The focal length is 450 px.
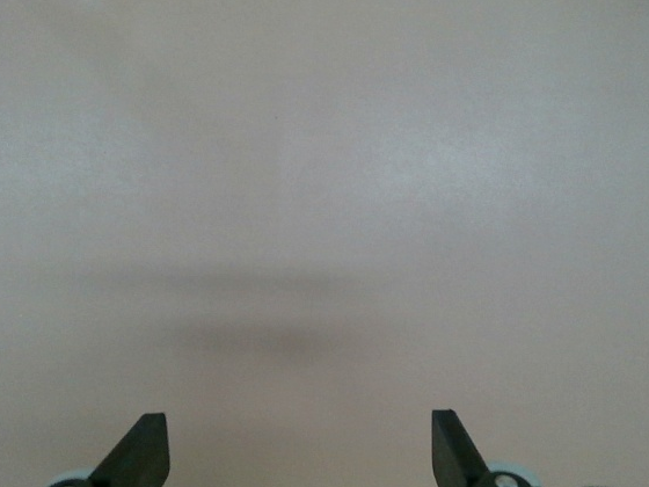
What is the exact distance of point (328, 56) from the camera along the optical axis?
0.599m

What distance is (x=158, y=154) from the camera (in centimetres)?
63.4

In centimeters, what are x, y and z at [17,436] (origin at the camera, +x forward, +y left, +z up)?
(68.6, 47.3, -29.8)

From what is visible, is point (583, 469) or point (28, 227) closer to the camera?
point (583, 469)

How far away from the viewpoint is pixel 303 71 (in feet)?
1.983

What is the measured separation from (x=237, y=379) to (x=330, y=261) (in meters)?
0.220

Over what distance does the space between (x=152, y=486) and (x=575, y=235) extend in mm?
600

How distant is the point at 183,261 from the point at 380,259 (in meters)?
0.279

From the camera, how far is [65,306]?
66.2 cm

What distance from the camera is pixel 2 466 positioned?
692 mm

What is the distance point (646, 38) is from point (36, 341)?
936 millimetres

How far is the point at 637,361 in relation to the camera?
1.939 feet

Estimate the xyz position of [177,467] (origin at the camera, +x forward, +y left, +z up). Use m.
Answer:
(0.662, 0.220, -0.336)

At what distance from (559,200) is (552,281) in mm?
108

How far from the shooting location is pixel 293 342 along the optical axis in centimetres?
63.6

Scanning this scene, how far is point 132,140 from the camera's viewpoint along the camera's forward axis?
2.087 feet

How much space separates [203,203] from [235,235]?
0.064 meters

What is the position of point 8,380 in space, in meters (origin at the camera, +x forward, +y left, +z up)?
(0.680, 0.482, -0.210)

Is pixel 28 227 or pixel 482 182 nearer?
pixel 482 182

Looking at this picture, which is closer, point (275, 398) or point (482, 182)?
point (482, 182)

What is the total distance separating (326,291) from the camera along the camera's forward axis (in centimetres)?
62.7
